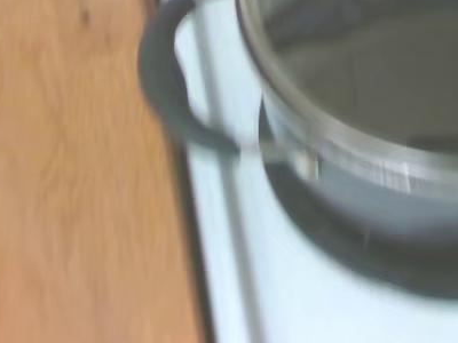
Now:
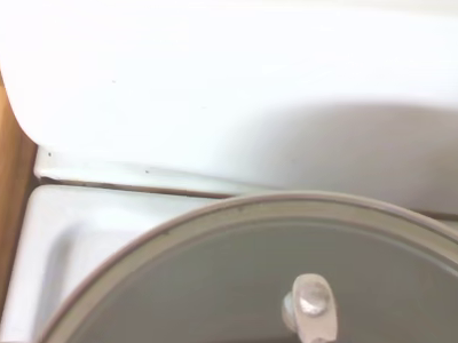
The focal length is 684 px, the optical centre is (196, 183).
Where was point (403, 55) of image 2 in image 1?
out of view
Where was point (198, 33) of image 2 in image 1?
out of view
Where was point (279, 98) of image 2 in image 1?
out of view
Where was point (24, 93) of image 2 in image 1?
out of view
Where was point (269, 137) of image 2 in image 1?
out of view
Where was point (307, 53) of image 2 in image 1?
out of view
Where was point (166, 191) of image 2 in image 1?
out of view
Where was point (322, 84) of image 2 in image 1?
out of view
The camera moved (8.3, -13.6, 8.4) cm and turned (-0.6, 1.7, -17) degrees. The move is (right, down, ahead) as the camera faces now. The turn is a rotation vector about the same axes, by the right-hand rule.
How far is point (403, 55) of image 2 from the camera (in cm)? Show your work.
In image 1: out of view, so can't triangulate
Depth ≈ 23.8 cm
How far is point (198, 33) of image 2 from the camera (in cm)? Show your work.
In image 1: out of view, so can't triangulate
Depth ≈ 24.2 cm
